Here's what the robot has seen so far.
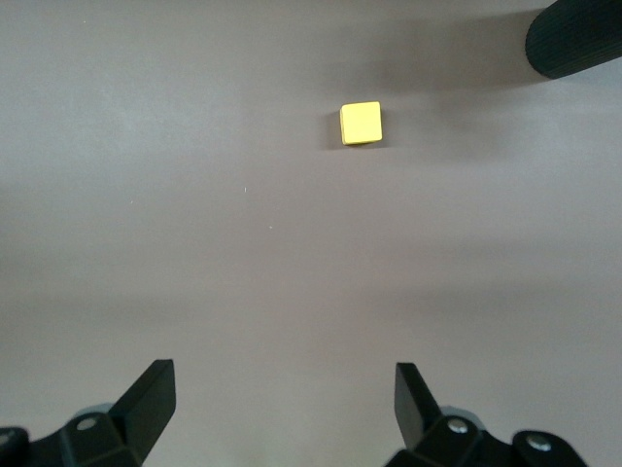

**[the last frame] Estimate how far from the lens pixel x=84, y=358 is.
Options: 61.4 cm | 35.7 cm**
61.4 cm

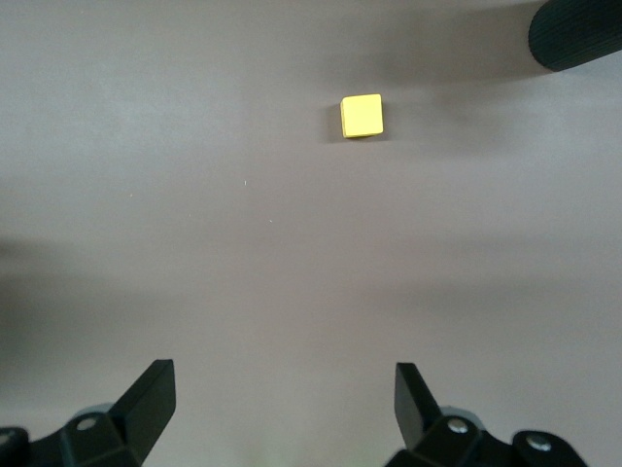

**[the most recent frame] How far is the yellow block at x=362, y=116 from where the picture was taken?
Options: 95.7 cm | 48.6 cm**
48.6 cm

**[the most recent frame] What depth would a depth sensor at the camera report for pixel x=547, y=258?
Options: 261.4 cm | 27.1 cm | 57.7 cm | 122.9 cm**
57.7 cm

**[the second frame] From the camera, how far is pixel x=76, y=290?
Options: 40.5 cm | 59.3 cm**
59.3 cm

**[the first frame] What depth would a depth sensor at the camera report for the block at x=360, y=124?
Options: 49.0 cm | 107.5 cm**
49.0 cm

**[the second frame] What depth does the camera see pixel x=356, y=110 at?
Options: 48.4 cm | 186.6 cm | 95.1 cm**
48.4 cm

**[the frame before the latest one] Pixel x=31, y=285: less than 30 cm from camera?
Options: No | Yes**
No

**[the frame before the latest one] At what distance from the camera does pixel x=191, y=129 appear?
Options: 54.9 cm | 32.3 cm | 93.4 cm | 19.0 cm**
54.9 cm

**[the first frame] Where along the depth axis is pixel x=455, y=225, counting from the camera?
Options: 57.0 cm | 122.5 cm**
57.0 cm

